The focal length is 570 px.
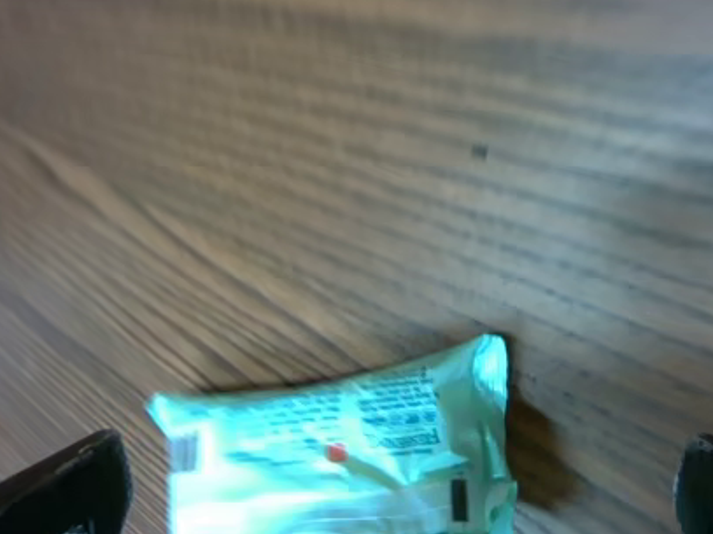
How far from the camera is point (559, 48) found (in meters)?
0.155

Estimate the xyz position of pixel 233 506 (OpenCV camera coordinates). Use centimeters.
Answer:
(-3.5, 7.0, 16.9)

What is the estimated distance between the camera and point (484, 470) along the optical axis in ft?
0.497

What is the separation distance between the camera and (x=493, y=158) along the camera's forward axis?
16.6 centimetres

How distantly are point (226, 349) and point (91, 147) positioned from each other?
109 millimetres

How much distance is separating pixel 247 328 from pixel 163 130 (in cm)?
8.6

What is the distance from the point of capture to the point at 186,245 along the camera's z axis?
226 millimetres

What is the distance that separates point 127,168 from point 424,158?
13.2 centimetres

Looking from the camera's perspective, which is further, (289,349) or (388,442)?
(289,349)

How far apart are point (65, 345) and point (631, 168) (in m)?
0.243

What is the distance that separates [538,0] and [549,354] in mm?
102

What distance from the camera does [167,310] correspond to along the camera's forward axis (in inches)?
9.18

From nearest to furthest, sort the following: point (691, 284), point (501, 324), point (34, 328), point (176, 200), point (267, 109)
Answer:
point (691, 284)
point (501, 324)
point (267, 109)
point (176, 200)
point (34, 328)

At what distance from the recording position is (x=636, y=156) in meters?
0.147

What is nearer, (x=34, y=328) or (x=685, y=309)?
(x=685, y=309)

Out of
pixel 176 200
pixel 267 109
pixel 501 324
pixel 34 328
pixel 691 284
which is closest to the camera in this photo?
pixel 691 284

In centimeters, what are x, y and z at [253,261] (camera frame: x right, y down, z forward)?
(-3.7, -0.2, 21.1)

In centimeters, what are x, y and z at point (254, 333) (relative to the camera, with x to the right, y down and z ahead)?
(-3.7, 2.4, 21.3)

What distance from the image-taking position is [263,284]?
0.687ft

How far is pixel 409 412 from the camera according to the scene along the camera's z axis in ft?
0.518

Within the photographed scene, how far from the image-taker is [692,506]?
0.285 feet

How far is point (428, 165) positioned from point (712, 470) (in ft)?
0.387
